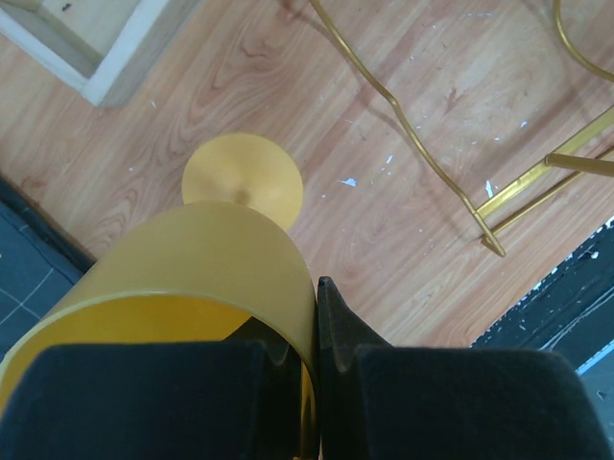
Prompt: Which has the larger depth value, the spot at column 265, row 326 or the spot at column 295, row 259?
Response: spot at column 295, row 259

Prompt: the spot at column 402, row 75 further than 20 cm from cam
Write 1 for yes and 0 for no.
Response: 1

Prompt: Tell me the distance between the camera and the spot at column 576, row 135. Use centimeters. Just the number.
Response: 29.8

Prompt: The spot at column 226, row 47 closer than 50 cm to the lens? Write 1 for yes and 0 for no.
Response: 1

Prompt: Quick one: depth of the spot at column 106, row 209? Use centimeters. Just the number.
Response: 36.4

